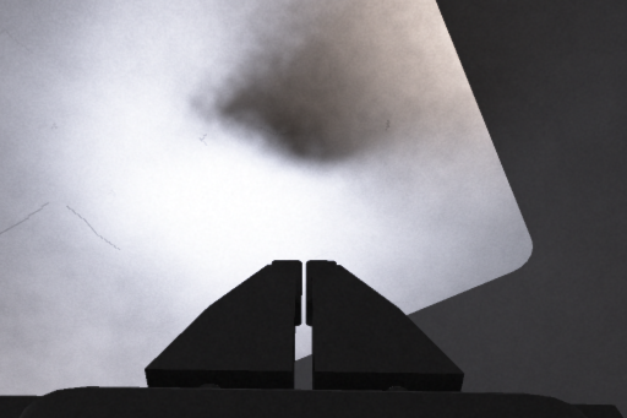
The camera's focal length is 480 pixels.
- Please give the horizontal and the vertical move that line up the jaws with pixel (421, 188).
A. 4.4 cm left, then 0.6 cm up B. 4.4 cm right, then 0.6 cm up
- B
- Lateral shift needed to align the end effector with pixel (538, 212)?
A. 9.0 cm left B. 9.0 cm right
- B
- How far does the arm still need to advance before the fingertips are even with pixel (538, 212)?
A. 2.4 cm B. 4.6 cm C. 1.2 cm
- B
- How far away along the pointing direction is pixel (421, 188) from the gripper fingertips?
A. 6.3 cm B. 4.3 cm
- B
